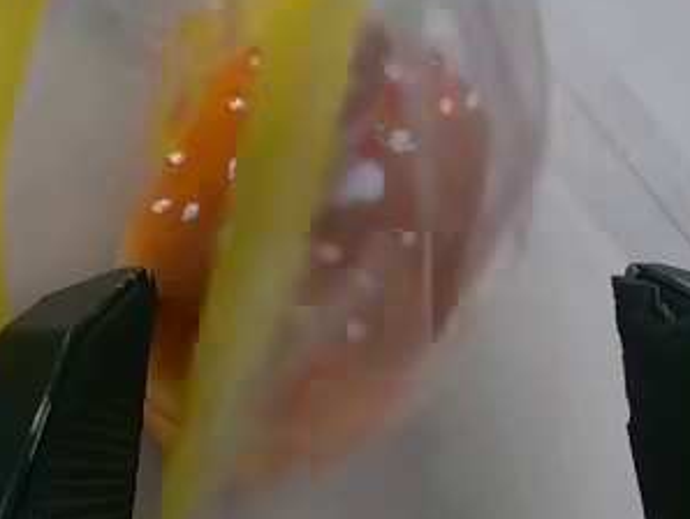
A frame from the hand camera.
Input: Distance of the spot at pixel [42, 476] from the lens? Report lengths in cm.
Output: It's roughly 6.6 centimetres from the lens.
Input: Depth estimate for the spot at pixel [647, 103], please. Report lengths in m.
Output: Depth: 0.252 metres.
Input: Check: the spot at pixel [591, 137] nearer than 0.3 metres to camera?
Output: Yep.
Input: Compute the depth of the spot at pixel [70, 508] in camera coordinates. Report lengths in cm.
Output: It's 7.1 centimetres away.
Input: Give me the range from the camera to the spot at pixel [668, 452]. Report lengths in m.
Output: Looks like 0.088 metres.
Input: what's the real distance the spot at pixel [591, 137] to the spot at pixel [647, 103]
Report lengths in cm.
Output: They're about 3.6 centimetres apart.
